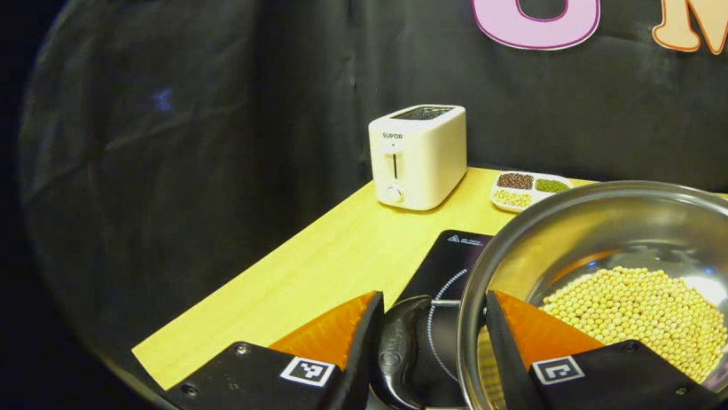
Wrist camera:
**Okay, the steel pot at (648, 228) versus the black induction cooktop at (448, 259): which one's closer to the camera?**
the steel pot

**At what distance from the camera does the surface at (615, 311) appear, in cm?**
approx. 13.2 centimetres

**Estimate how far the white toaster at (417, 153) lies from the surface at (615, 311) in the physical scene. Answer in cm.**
approx. 34.5 centimetres

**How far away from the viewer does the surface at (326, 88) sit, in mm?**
approx. 622 millimetres

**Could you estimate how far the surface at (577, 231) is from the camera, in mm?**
approx. 173 millimetres

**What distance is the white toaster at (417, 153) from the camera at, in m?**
approx. 0.406 metres

